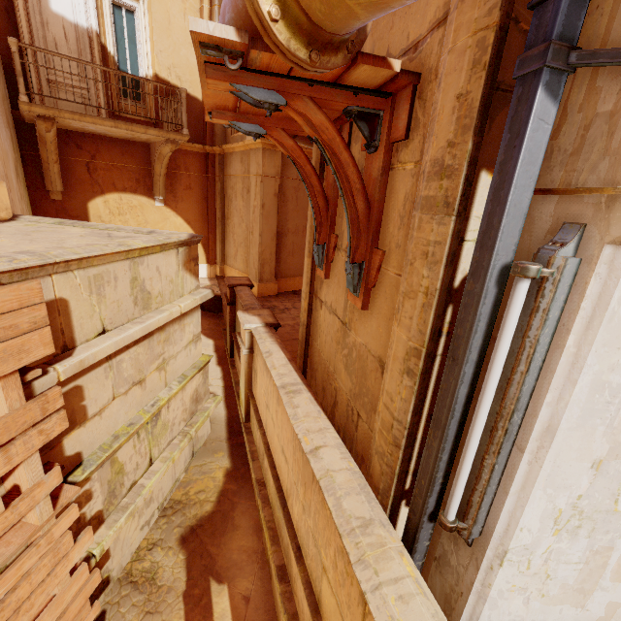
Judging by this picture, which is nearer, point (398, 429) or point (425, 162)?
point (425, 162)

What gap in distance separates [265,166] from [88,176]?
206 inches

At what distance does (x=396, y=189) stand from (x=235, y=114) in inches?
67.4

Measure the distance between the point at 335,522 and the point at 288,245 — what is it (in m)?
9.34

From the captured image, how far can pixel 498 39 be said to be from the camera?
50.7 inches

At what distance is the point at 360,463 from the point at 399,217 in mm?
2072

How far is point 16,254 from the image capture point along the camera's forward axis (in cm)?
250

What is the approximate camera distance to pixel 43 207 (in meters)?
8.72

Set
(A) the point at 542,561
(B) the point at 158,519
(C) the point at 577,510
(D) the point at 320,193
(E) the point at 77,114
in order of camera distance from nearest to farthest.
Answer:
(C) the point at 577,510, (A) the point at 542,561, (D) the point at 320,193, (B) the point at 158,519, (E) the point at 77,114

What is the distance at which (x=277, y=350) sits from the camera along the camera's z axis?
4012 mm

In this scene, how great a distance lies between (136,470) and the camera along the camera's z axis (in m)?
4.06

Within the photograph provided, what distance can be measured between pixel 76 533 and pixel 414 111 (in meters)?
4.87

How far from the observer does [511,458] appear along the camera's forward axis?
158cm

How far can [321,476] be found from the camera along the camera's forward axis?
226cm

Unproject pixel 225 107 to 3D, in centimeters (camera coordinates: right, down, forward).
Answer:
(-74, -178, 271)

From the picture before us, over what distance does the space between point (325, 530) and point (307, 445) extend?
1.90ft

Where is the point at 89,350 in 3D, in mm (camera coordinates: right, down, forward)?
(-2124, 388, 2988)

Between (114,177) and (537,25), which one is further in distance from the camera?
(114,177)

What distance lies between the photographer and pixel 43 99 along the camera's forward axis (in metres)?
8.02

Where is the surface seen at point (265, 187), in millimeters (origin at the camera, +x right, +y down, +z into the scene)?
(-1334, -3629, 9180)

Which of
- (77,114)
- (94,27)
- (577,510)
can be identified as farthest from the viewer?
(94,27)

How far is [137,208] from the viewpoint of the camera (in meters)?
10.2

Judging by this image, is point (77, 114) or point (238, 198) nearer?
point (77, 114)
